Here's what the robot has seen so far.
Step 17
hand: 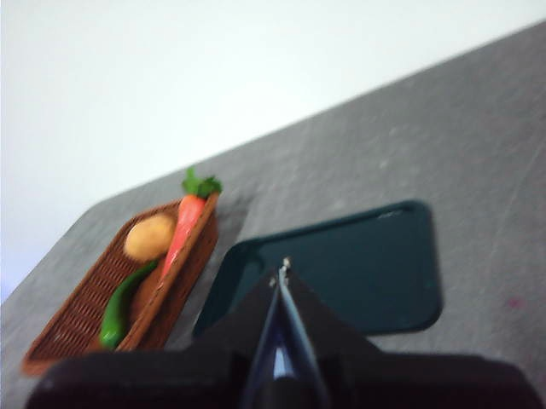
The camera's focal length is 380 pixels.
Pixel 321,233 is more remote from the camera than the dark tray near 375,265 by 83 millimeters.
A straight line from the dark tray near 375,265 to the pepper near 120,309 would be 327 millimeters long.
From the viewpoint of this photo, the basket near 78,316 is 517 millimeters away.
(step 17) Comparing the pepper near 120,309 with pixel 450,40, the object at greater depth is pixel 450,40.
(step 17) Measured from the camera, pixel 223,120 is 817 millimeters away.
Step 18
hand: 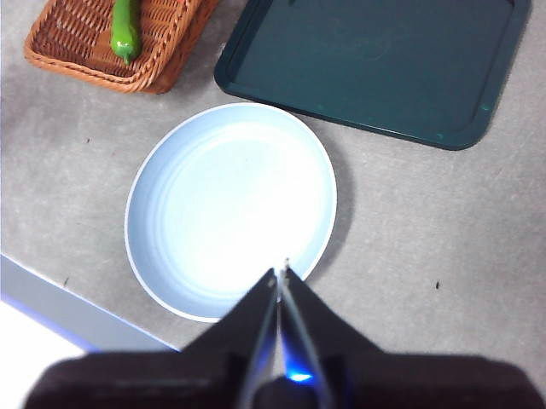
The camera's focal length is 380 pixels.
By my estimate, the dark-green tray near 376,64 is 353 millimeters from the camera.
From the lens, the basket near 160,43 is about 356 millimeters away.
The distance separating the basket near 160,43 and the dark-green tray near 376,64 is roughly 199 millimeters.
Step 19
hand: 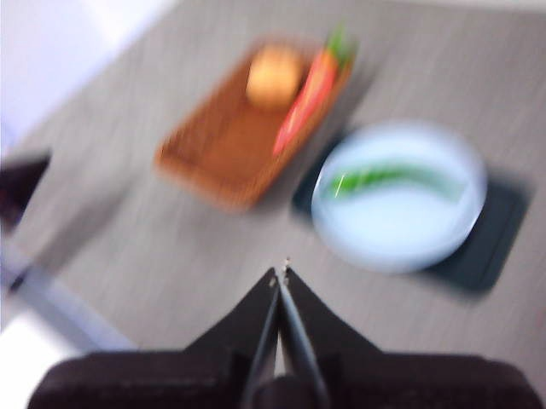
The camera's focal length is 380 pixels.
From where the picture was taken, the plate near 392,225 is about 484 millimeters away.
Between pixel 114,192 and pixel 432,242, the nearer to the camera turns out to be pixel 432,242.
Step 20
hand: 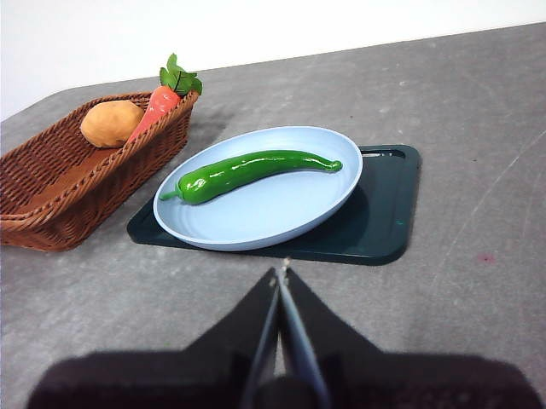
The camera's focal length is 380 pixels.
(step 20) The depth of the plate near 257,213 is 352 millimeters.
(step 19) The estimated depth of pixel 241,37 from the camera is 829 millimeters.
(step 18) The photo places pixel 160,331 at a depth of 344 millimeters.
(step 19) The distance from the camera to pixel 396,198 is 507 millimeters.
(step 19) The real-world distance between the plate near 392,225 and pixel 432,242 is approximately 50 millimeters.
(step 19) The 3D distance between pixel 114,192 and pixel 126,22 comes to 507 millimeters.
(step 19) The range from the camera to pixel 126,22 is 919 millimeters.
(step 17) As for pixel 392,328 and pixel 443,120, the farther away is pixel 443,120.
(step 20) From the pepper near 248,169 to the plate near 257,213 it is 54 millimeters.
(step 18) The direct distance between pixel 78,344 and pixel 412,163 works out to 349 millimeters.
